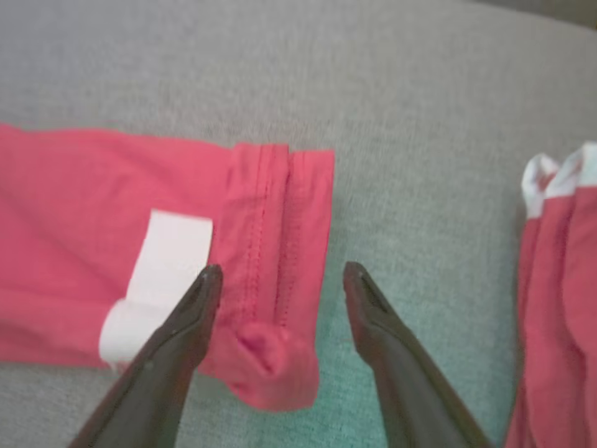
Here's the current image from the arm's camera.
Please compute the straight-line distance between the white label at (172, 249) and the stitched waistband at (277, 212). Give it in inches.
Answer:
1.6
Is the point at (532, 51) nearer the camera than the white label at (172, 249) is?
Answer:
No.
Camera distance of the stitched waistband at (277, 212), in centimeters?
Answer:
11.4
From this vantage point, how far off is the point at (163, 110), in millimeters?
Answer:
159
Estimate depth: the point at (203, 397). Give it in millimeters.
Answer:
117
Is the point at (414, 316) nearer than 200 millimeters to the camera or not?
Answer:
Yes.
